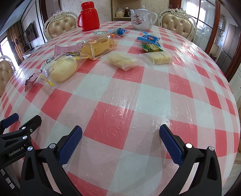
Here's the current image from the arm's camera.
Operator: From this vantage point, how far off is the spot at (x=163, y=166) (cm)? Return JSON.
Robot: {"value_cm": 8.4}
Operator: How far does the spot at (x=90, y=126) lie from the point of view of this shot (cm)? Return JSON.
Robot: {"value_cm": 11.9}
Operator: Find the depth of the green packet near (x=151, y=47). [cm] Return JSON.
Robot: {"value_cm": 22.2}
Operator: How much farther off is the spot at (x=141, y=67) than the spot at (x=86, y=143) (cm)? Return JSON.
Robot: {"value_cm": 9.0}
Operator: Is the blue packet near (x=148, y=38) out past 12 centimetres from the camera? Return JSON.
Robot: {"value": true}
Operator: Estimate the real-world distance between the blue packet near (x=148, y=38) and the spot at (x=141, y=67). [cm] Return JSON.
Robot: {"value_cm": 14.6}
